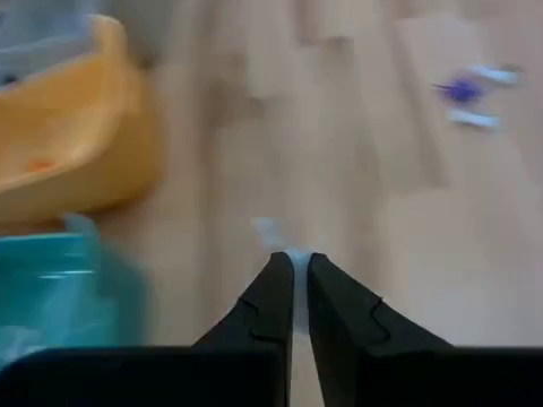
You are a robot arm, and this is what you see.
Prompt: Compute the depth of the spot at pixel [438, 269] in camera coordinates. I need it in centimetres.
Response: about 22.1 cm

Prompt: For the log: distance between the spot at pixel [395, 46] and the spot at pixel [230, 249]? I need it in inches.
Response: about 8.1 in

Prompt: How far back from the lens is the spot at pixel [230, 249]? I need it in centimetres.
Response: about 26.3 cm

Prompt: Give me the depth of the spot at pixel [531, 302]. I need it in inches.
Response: about 7.9 in

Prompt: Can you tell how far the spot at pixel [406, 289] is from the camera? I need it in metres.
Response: about 0.221 m

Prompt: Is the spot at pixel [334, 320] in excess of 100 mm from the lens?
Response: no

